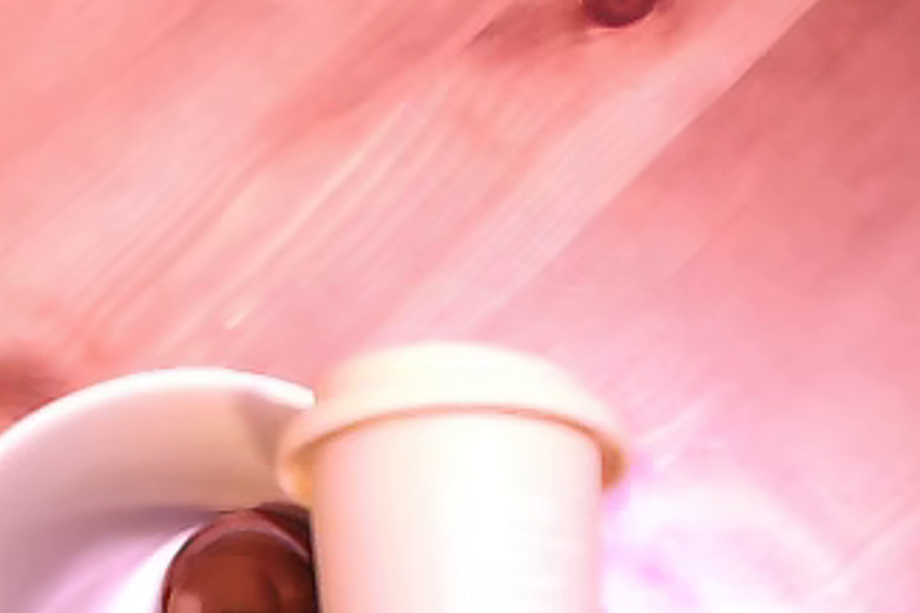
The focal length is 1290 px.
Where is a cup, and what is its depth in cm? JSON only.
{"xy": [450, 469], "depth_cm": 11.7}
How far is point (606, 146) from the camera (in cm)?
26.7
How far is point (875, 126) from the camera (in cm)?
27.1
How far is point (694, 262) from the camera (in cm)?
26.2
